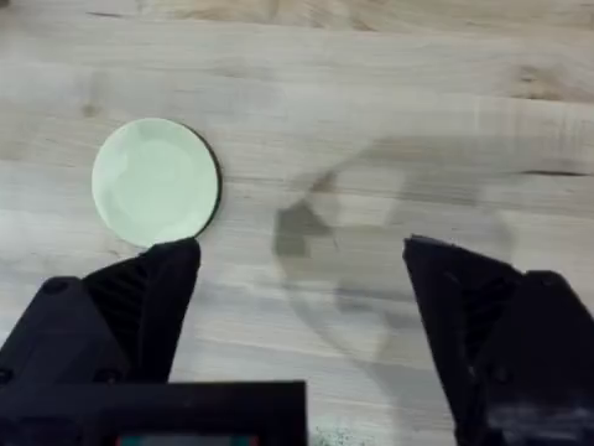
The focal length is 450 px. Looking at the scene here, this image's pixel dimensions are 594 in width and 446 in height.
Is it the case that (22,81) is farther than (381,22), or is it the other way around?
(22,81)

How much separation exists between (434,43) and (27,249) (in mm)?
408

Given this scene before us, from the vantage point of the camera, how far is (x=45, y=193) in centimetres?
41.8

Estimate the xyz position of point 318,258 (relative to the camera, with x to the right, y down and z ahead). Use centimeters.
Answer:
(1.9, 3.1, 39.6)

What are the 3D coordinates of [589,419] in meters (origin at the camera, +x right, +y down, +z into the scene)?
(0.065, 0.043, 0.100)

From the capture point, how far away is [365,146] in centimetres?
38.3

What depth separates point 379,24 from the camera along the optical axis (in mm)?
372

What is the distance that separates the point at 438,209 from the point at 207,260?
20.7cm

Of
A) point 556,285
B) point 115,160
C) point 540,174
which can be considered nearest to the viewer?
point 556,285

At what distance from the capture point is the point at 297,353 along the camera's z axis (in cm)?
40.7

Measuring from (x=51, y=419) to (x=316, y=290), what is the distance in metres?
0.309

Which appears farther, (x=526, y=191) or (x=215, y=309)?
(x=215, y=309)

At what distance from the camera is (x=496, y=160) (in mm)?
373

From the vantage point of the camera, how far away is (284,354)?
0.408 metres

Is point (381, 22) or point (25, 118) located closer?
point (381, 22)

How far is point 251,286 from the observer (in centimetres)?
40.5

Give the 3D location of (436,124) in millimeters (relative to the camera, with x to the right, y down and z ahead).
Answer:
(116, -82, 375)

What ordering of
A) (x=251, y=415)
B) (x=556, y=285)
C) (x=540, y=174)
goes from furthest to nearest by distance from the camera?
(x=540, y=174) > (x=556, y=285) > (x=251, y=415)

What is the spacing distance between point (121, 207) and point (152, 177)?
4.0 centimetres

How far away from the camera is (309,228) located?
39.5 centimetres

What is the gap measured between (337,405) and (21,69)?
416mm

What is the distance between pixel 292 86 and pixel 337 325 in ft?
0.693

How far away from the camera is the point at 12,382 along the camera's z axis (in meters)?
0.111
